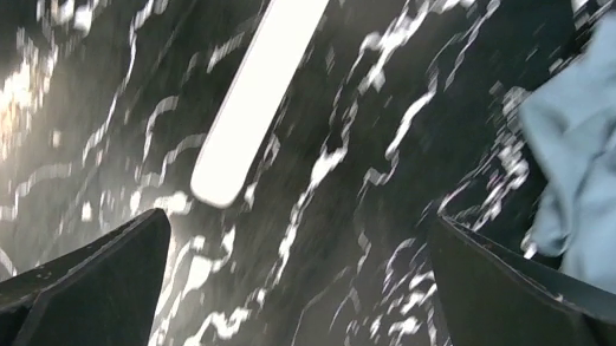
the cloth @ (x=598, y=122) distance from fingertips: 290 mm
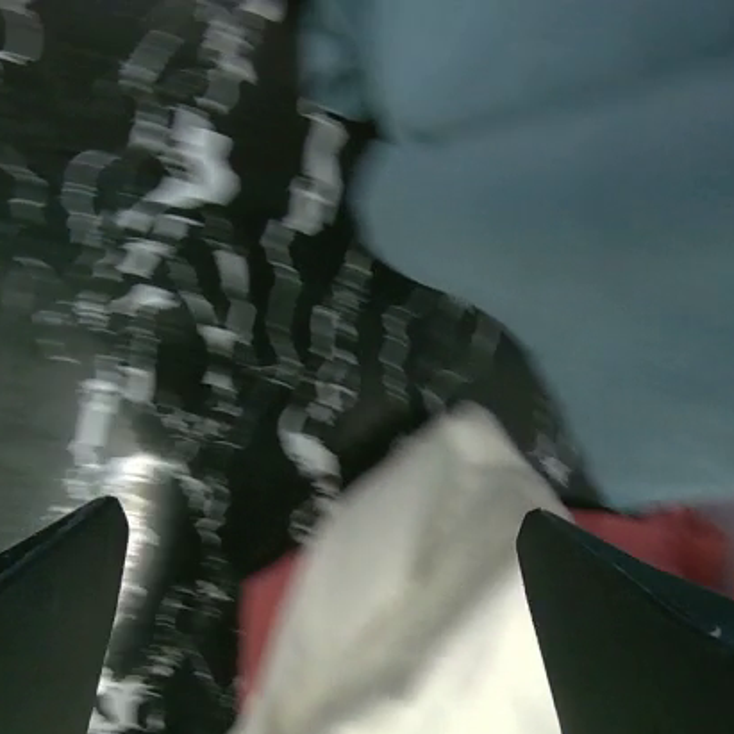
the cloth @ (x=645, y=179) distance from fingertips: 110 mm
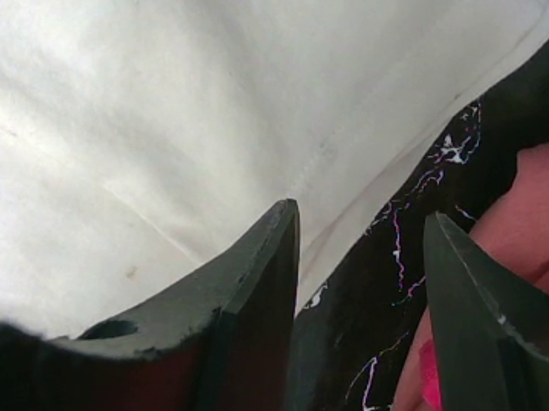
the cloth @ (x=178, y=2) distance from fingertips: 74 mm
